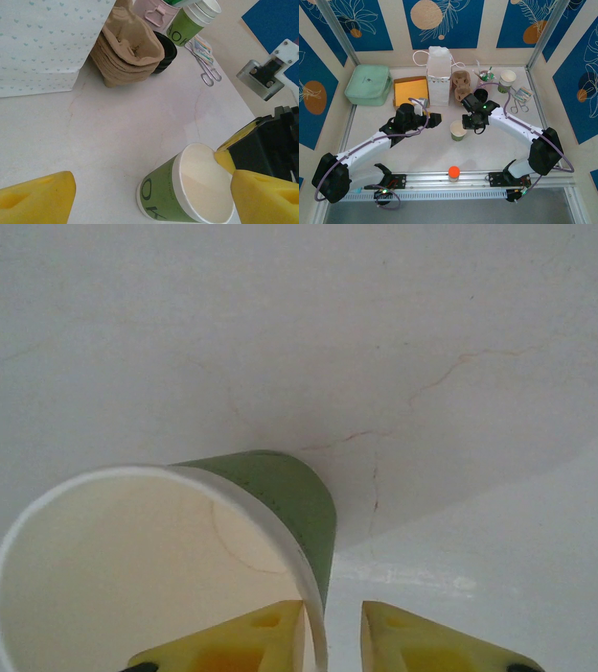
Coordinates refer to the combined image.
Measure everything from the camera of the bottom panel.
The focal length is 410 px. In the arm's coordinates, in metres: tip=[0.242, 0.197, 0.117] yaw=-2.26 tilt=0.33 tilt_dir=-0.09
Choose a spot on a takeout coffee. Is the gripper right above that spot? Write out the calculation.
Takeout coffee: at (173, 569)
Where the gripper would land: (333, 621)
Offset right in the picture ≈ -0.075 m
Offset up in the picture ≈ -0.019 m, ignoring height (the point only appears above the landing spot because of the viewpoint)
Picture right, in the arm's axes = (cos(yaw), sin(yaw)) = (cos(-2.26), sin(-2.26)) = (-0.636, -0.772)
Picture up, in the arm's axes = (-sin(yaw), cos(yaw)) = (0.772, -0.636)
Move = offset right * picture right + offset up * picture up = -0.075 * (-0.636, -0.772) + (-0.019) * (0.772, -0.636) = (0.033, 0.070) m
Target = tip + move = (0.242, 0.197) + (0.033, 0.070) = (0.275, 0.267) m
Length of the move = sqrt(0.033^2 + 0.070^2) = 0.077 m
Lined up (within 0.02 m)? 0.077 >= 0.02, so no
